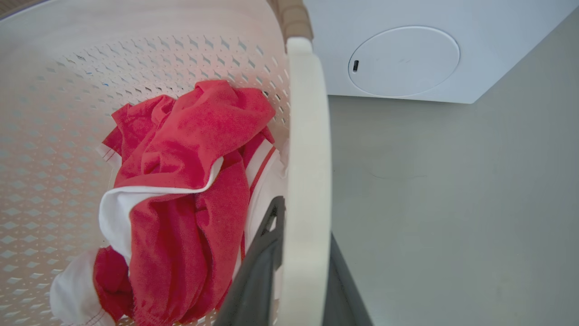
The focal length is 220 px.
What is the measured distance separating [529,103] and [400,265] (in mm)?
172

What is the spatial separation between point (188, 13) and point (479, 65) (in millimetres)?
229

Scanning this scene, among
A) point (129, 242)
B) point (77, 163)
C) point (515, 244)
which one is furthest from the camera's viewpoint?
point (77, 163)

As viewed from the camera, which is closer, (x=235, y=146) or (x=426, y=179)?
(x=235, y=146)

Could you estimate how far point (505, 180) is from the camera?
0.548 feet

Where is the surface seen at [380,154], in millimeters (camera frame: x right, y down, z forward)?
(79, -7, 193)

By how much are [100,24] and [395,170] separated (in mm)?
233

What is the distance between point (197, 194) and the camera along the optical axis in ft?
0.415

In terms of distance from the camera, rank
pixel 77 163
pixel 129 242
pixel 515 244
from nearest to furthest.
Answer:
1. pixel 129 242
2. pixel 515 244
3. pixel 77 163

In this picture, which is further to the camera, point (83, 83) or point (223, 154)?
point (83, 83)

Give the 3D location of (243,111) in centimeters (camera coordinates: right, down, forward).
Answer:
(-2.7, -3.0, 13.0)

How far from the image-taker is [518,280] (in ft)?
0.516

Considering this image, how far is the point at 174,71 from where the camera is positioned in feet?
0.522

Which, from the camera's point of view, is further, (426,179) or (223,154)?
(426,179)

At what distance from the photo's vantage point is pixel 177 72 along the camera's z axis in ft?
0.524

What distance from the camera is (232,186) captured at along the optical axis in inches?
5.32

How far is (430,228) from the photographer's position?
0.564ft

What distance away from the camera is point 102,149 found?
0.222 metres

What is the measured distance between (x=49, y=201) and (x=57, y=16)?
0.162 metres

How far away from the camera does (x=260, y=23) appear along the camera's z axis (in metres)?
0.105

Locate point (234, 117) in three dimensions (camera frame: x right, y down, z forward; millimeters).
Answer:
(-31, -25, 127)

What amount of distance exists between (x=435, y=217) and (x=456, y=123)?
0.287 ft

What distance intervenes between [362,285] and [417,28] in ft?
0.712
